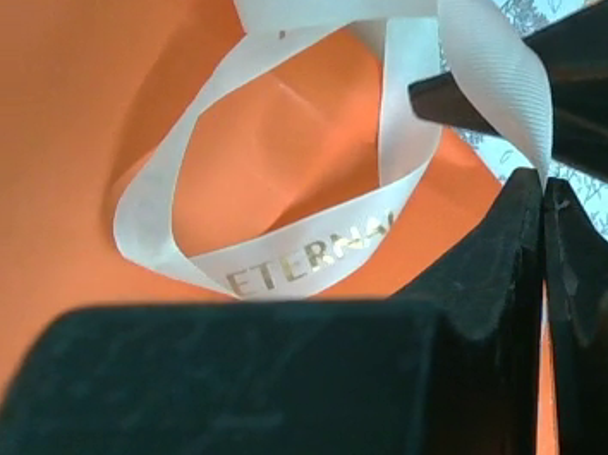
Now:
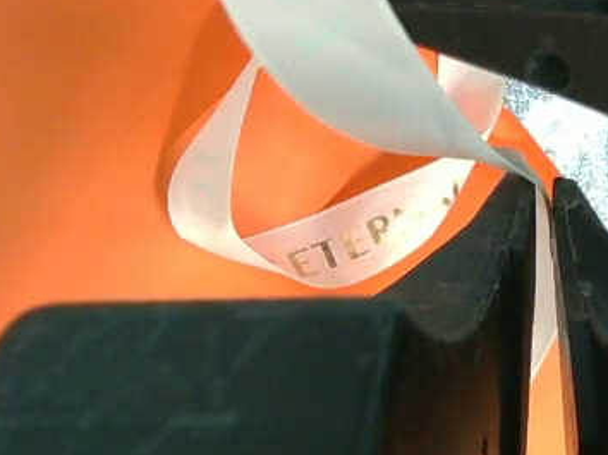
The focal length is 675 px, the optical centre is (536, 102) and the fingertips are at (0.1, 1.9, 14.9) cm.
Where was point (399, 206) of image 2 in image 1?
[336, 233]
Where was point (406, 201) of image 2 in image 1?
[343, 228]
